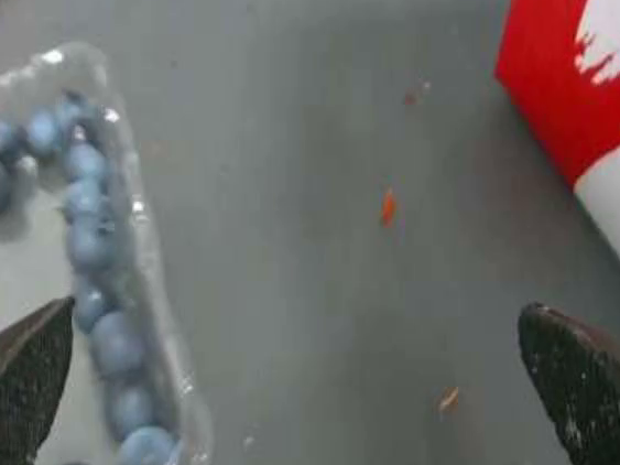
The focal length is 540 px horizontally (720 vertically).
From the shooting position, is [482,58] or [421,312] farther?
[482,58]

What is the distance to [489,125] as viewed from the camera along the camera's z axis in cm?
27.2

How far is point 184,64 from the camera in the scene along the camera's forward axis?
12.35 inches

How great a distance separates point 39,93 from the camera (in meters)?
0.303

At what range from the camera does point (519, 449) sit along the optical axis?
0.177m

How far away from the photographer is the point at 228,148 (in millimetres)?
269

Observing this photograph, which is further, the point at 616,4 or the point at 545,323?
the point at 616,4

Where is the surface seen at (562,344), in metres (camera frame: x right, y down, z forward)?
(0.049, 0.017, 0.109)

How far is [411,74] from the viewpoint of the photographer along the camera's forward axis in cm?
29.9

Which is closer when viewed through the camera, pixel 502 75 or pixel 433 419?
pixel 433 419

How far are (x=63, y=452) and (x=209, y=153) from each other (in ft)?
0.430

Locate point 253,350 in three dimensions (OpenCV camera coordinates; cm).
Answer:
(-2.2, 3.4, 20.0)

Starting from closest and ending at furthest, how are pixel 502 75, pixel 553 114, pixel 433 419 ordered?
pixel 433 419, pixel 553 114, pixel 502 75

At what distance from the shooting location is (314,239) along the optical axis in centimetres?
23.2

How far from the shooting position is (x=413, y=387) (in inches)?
7.50

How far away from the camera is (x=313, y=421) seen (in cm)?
18.3

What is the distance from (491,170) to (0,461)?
22.2 cm

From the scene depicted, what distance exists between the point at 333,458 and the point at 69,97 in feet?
0.669

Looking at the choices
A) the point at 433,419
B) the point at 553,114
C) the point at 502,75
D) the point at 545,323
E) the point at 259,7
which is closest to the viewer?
the point at 545,323

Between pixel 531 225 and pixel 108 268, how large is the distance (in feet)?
0.582

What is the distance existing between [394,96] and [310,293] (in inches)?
4.34

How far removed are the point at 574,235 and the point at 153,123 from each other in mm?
203

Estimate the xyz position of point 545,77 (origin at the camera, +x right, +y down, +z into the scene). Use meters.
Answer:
(0.094, -0.046, 0.231)
